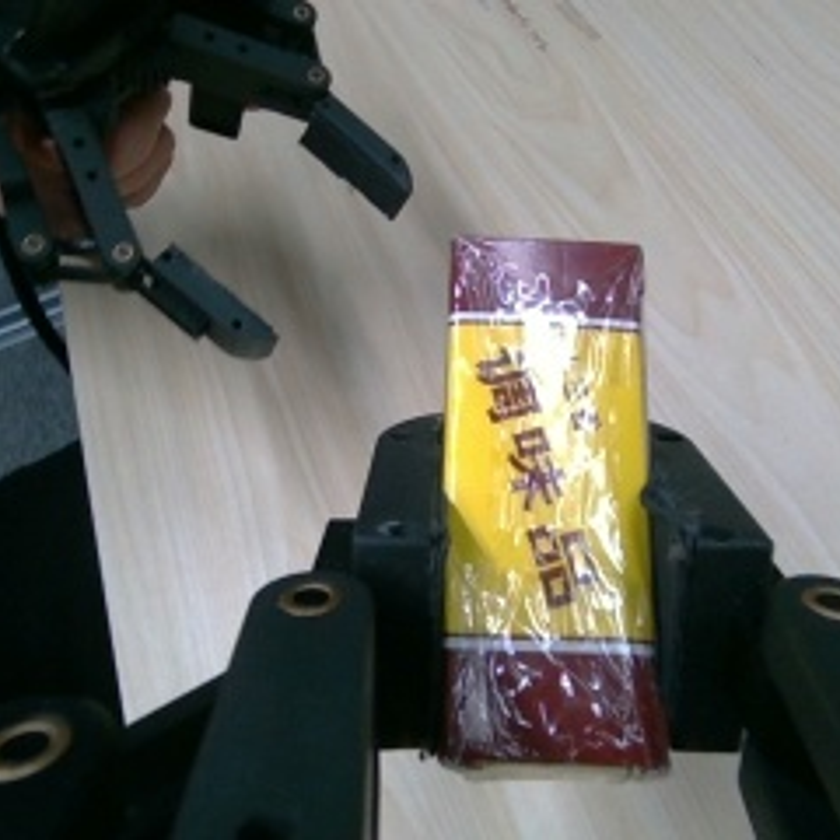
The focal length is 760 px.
The length of the yellow-and-maroon packet is about 6.4 centimeters.
Width-wise, the yellow-and-maroon packet comes in at 2.2 centimeters.
